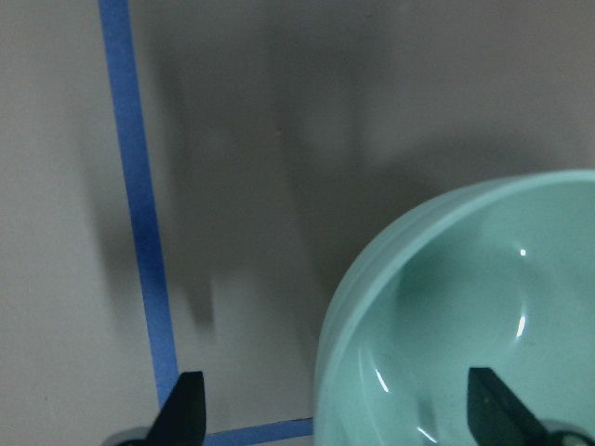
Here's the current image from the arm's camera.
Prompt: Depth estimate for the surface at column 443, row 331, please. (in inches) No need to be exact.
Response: 8 inches

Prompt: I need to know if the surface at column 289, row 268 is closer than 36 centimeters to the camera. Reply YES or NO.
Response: YES

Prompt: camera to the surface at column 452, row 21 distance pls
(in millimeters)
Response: 168 millimeters

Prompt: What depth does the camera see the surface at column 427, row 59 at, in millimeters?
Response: 170 millimeters

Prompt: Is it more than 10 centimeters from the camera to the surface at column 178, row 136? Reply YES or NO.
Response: YES

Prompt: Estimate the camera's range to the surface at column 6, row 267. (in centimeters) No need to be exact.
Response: 16 centimeters

